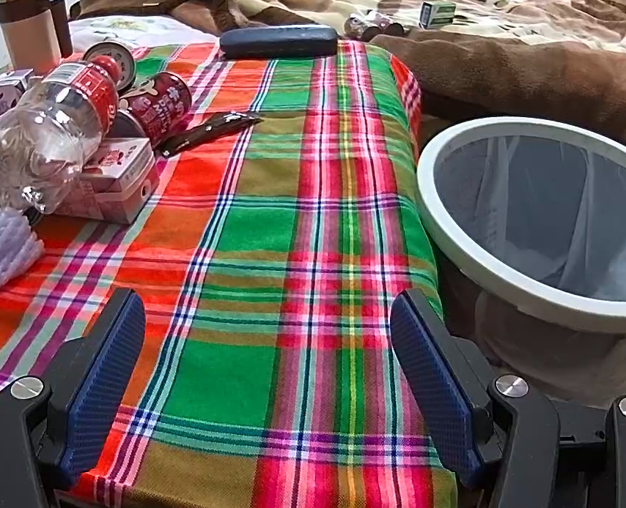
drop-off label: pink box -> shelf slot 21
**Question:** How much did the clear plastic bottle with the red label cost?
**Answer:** The photo doesn't show what the bottle cost, so I can't tell.

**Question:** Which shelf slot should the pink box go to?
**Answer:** It should go to shelf slot 21.

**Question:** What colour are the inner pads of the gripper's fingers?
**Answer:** The inner pads are dark blue.

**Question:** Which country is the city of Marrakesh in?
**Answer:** Morocco

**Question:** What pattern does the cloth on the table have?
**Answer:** It has a plaid pattern of crossing stripes and blocks.

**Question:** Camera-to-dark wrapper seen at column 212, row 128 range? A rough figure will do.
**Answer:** The range from the camera to the dark wrapper seen at column 212, row 128 is 35 cm.

